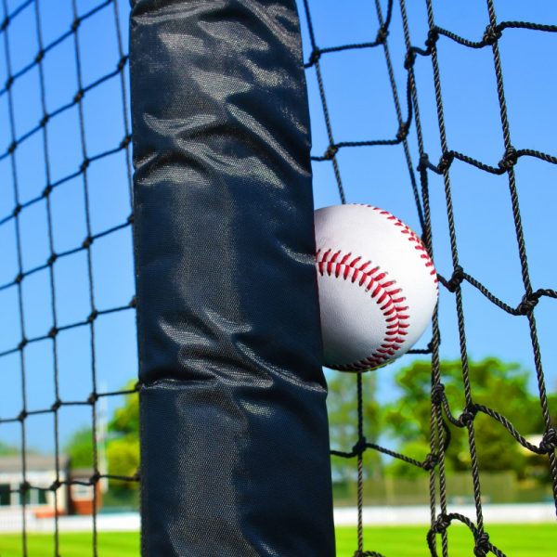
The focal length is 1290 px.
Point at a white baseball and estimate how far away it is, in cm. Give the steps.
Position in the image: (370, 287)
Opposite edges: (363, 205), (376, 367)
Size in pixels = sqrt((376 - 363)^2 + (367 - 205)^2) = 163 px
Physical size ≈ 7.3 cm
Distance = focal length * physical size / size in pixels = 1290 * 7.3 / 163 = 57.8 cm
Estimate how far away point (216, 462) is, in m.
0.56
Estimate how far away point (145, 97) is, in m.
0.57
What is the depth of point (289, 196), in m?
0.57
